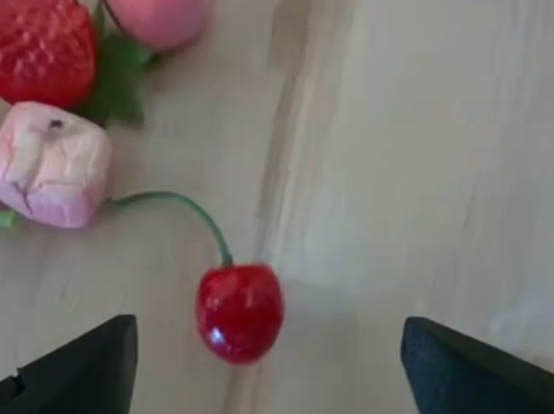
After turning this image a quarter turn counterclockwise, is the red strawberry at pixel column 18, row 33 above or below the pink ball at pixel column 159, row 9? Below
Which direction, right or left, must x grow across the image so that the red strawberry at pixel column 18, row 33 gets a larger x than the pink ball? Left
